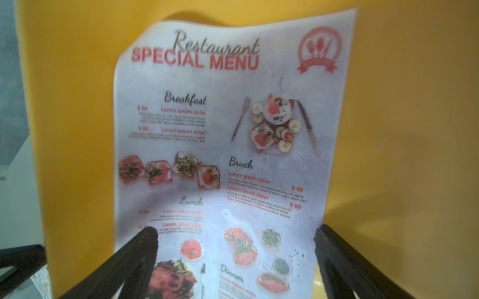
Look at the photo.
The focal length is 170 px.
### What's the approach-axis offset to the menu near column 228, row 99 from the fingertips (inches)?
approximately 2 inches

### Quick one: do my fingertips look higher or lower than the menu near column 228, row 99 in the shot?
lower

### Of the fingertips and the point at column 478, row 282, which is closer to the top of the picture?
the fingertips

